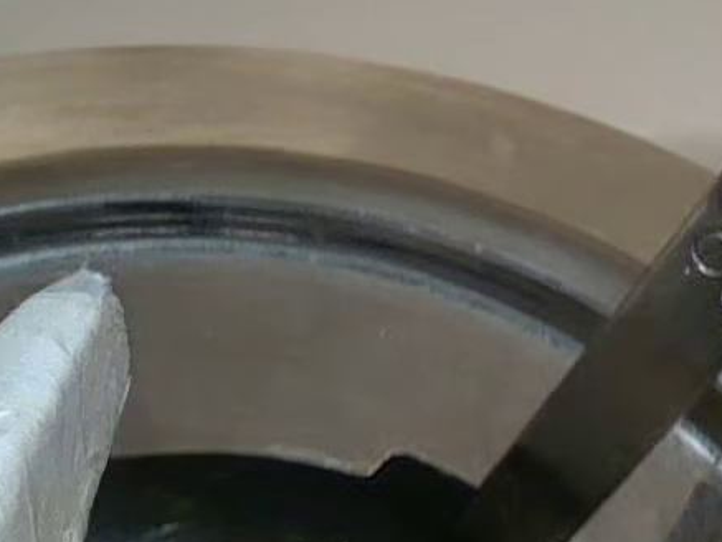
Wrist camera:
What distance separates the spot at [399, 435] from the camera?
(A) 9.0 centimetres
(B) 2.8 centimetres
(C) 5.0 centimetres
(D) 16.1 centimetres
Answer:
(D) 16.1 centimetres
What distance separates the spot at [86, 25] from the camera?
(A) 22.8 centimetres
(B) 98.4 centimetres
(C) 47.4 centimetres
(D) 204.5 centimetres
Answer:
(A) 22.8 centimetres
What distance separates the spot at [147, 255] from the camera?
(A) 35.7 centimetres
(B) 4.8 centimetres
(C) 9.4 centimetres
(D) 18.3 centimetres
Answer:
(D) 18.3 centimetres
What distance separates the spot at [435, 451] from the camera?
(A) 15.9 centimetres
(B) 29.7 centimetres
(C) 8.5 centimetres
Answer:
(A) 15.9 centimetres
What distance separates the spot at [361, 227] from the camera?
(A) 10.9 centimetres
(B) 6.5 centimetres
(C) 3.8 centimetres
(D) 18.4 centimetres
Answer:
(D) 18.4 centimetres
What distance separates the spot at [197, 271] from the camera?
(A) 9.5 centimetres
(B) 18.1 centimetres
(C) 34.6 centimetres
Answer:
(B) 18.1 centimetres
